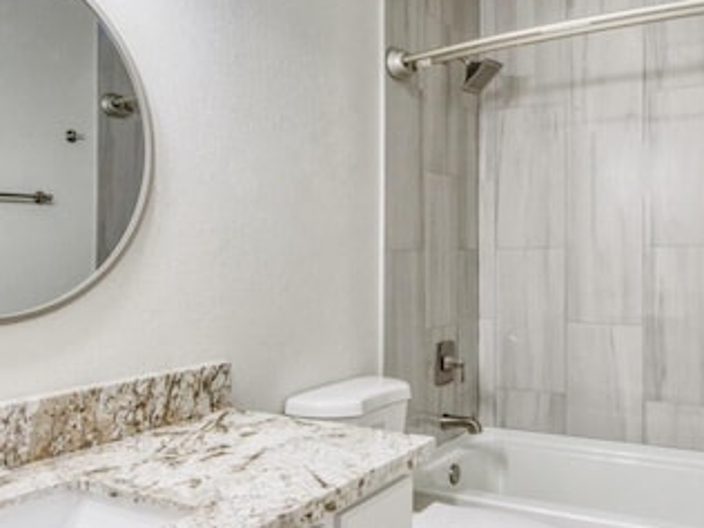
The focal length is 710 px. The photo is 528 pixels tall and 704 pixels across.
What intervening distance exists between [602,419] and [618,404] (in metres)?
0.10

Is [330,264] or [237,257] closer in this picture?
[237,257]

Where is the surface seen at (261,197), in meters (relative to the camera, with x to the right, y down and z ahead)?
(-0.25, -0.19, 2.00)

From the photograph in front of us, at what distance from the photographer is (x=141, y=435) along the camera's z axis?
1.57 meters

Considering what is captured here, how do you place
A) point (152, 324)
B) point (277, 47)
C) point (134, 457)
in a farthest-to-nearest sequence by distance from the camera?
1. point (277, 47)
2. point (152, 324)
3. point (134, 457)

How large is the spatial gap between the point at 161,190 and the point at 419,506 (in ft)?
4.66

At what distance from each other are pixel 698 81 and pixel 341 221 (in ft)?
5.13

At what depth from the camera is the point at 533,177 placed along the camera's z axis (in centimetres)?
310

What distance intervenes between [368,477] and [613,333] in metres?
1.92

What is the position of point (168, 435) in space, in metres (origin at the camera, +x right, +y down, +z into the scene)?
(-0.40, 0.37, 1.57)

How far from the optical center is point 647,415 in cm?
282

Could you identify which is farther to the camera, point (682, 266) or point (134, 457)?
point (682, 266)

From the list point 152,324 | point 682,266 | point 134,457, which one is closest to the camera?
point 134,457

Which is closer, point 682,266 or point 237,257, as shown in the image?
point 237,257

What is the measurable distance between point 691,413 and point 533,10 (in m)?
1.85

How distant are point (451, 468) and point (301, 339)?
952 millimetres

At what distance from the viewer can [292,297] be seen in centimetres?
213

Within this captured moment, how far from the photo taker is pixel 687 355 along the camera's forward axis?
273 centimetres

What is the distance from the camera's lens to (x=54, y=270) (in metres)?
1.47

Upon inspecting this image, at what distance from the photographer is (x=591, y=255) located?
9.64 ft

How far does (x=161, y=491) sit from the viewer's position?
3.92 feet

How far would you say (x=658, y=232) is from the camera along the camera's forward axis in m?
2.79

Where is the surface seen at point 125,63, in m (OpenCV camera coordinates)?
(-0.49, -0.44, 1.60)
